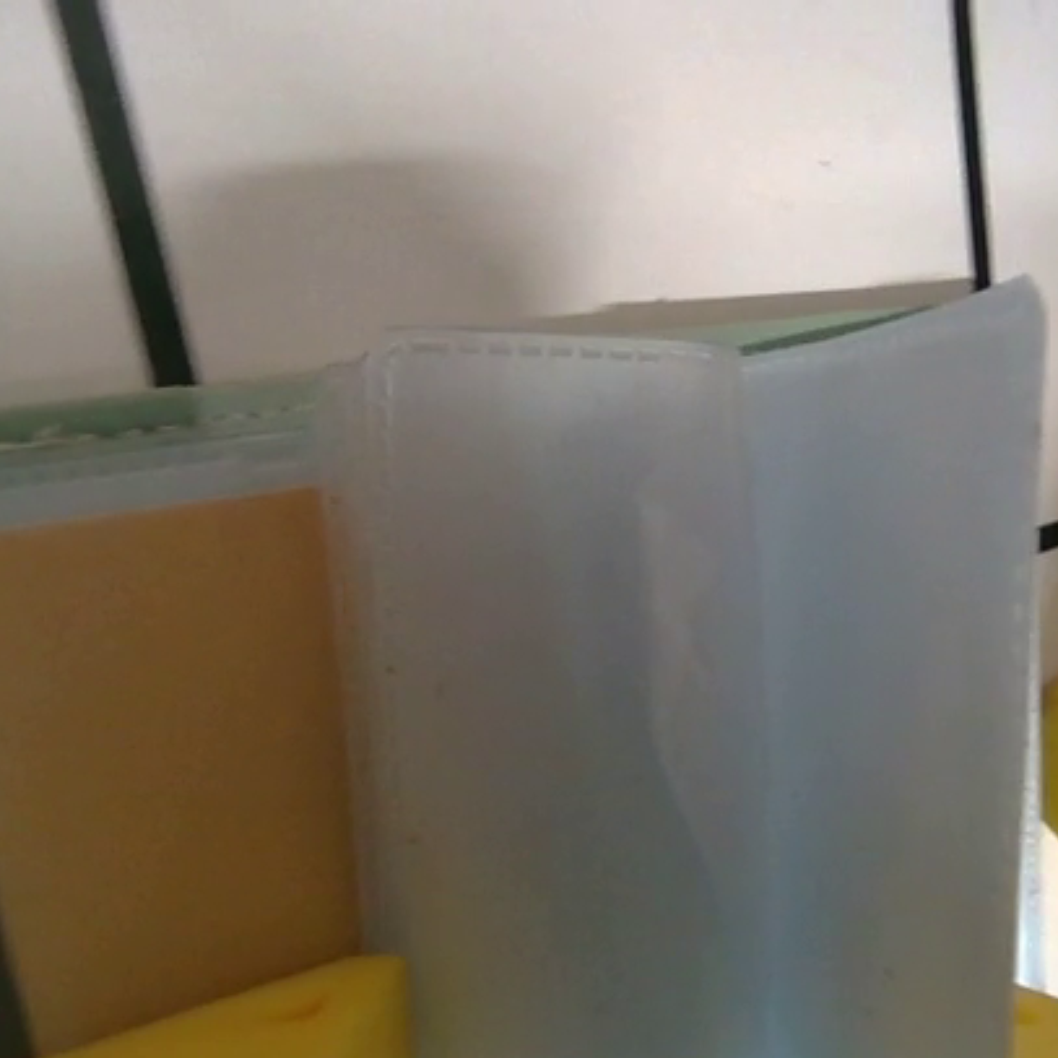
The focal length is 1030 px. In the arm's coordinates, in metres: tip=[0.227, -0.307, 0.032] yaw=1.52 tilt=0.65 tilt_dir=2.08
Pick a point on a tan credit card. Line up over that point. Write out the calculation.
Tan credit card: at (141, 755)
Where the gripper would land: (598, 969)
Error right in the picture ≈ -0.038 m
Error up in the picture ≈ 0.026 m
Picture right, in the arm's axes = (cos(yaw), sin(yaw)) = (cos(1.52), sin(1.52)) = (0.051, 0.999)
Picture up, in the arm's axes = (-sin(yaw), cos(yaw)) = (-0.999, 0.051)
Move = error right × picture right + error up × picture up = -0.038 × (0.051, 0.999) + 0.026 × (-0.999, 0.051) = (-0.028, -0.037) m
Goal = tip + move = (0.227, -0.307) + (-0.028, -0.037) = (0.199, -0.344) m
Distance to move = √((-0.028)² + (-0.037)²) = 0.046 m
Already lined up (within 0.02 m)? 0.046 ≥ 0.02, so no
